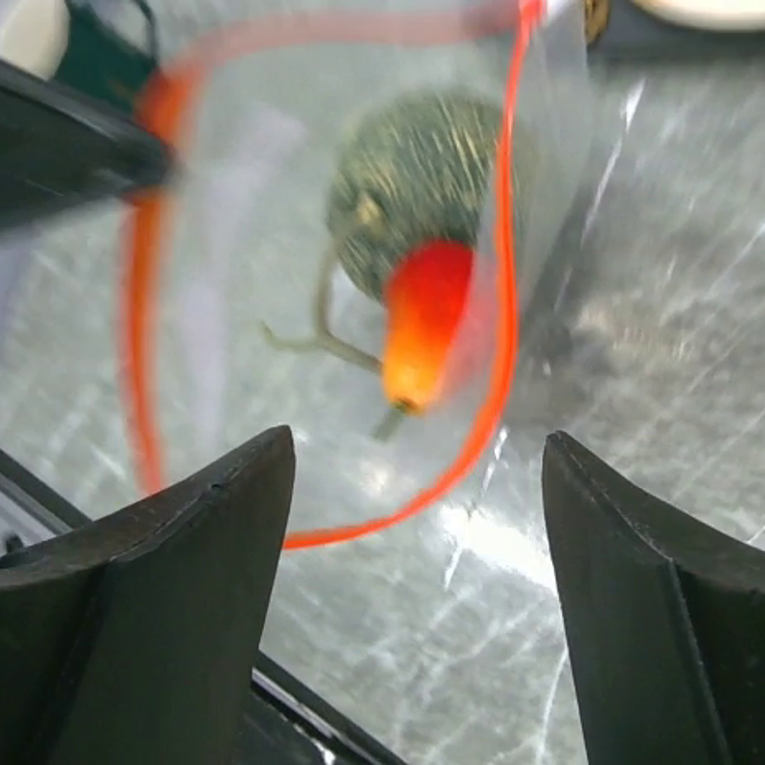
Input: What's the fingertip-to-target distance if the target is the melon seen at [424, 178]?
Output: Roughly 180 millimetres.
